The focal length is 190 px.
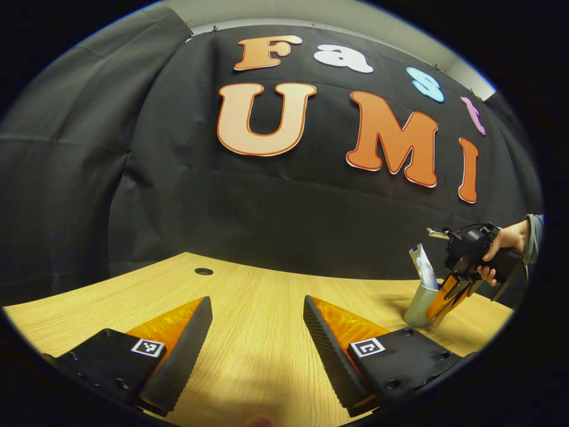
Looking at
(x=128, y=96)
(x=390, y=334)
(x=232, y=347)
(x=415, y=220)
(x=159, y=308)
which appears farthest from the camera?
(x=415, y=220)

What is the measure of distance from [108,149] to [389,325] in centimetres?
86.5

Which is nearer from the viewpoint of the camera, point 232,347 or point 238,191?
point 232,347

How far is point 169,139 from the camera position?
1.619 ft

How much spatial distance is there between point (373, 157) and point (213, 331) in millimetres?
636

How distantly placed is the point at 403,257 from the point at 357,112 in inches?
22.74

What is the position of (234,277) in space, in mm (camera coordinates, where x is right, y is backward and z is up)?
(-138, -496, -205)

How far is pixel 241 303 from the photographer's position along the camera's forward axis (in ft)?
1.165

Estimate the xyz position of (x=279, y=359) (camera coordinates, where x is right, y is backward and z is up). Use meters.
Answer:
(0.003, -0.195, -0.234)

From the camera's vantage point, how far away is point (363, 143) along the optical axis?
1.698 ft

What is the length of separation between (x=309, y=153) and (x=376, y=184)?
23.4cm

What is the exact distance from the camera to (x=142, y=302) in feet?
0.802

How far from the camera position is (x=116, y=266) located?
0.401 meters

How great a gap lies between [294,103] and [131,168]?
55.4 cm

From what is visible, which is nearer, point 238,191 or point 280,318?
point 280,318

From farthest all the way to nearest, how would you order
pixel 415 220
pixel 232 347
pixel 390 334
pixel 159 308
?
pixel 415 220
pixel 159 308
pixel 232 347
pixel 390 334

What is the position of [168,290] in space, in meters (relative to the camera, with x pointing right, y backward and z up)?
(-0.246, -0.321, -0.191)

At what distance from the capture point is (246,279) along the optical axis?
49.8 centimetres

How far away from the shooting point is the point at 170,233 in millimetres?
550

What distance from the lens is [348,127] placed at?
0.513 meters

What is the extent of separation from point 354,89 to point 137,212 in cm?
84.2

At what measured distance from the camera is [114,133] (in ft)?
1.082

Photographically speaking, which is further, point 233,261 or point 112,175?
point 233,261
